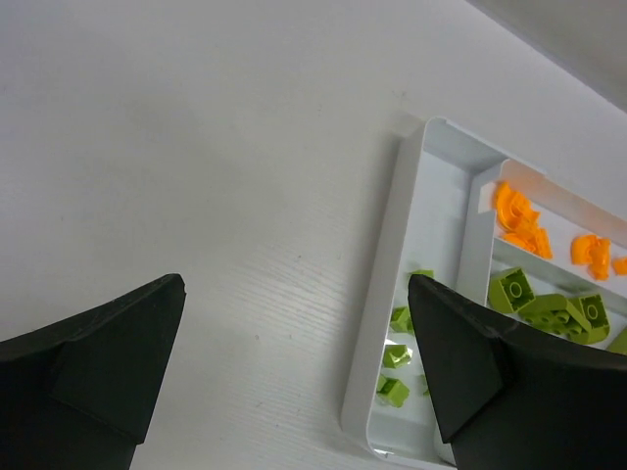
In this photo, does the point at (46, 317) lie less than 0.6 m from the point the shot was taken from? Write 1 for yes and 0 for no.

1

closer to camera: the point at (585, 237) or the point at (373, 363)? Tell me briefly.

the point at (373, 363)

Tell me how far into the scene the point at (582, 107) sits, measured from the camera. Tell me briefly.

Roughly 0.471 m.

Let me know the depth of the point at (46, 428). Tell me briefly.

It's about 0.072 m away.

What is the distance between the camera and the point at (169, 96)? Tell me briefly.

0.292 m, roughly.

